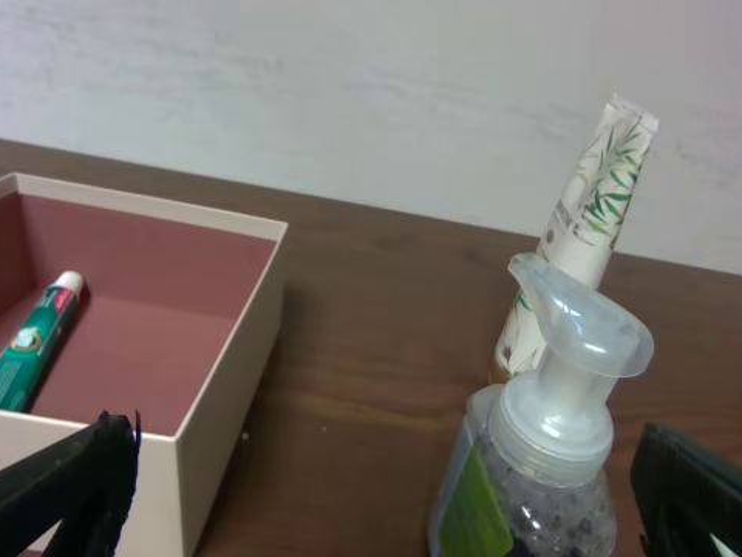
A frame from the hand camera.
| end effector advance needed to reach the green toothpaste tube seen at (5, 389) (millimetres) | 152 |
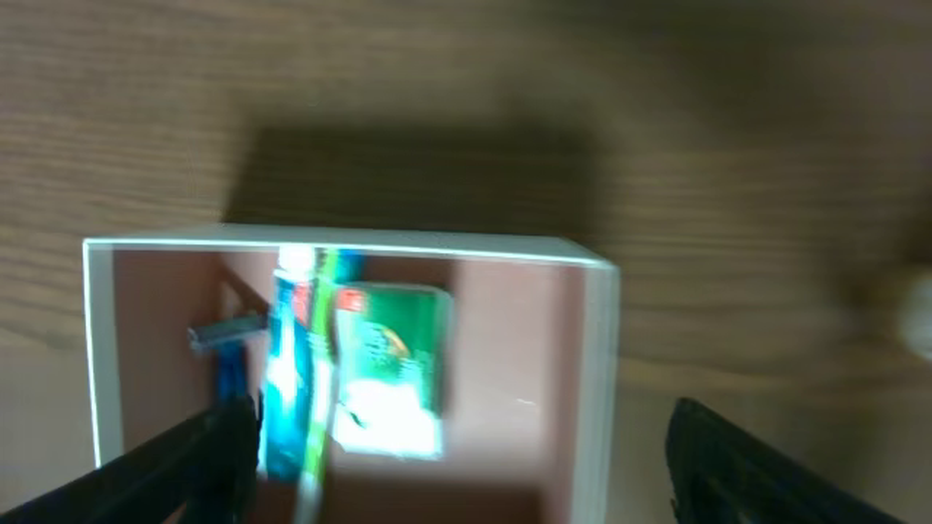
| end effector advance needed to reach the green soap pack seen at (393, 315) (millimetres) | 130 |
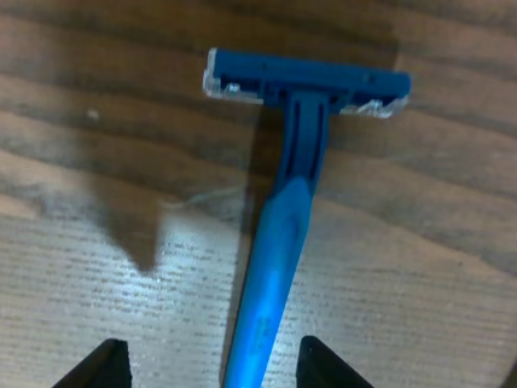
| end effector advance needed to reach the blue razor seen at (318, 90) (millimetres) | 12 |
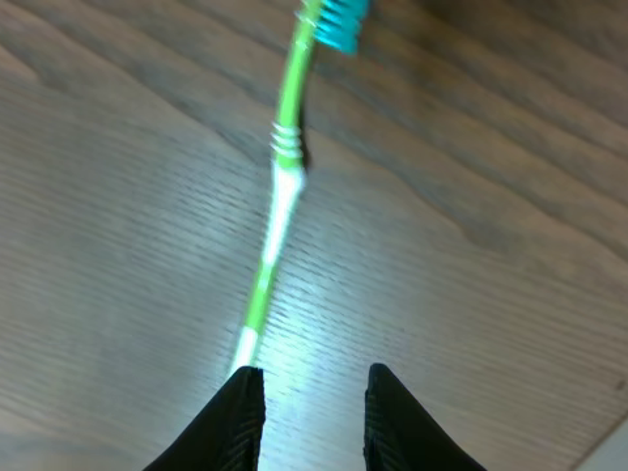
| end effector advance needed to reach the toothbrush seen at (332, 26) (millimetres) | 66 |
